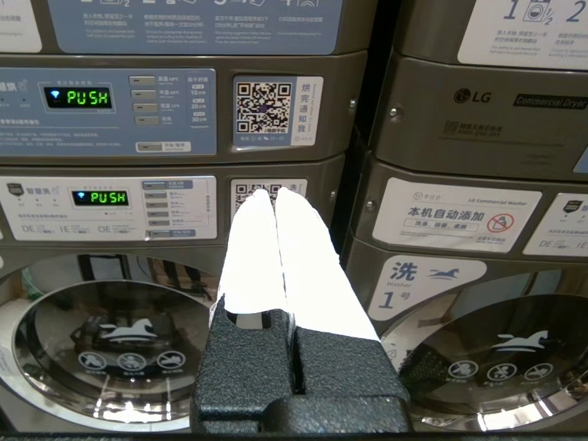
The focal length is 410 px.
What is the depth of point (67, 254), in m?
0.583
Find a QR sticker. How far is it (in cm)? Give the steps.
Position in the image: (261, 97)
Opposite edges: (236, 107), (290, 107)
Size in pixels = 290 - 236 = 54 px
True size: about 6.2 cm
Depth = focal length * true size / size in pixels = 410 * 6.2 / 54 = 47.1 cm
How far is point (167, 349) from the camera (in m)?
0.764
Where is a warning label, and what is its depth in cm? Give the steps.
Position in the image: (441, 216)
Opposite edges: (380, 210), (524, 223)
Size in pixels = sqrt((524 - 380)^2 + (223 - 210)^2) = 145 px
True size: about 19.7 cm
Depth = focal length * true size / size in pixels = 410 * 19.7 / 145 = 55.7 cm
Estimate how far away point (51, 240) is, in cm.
56.3
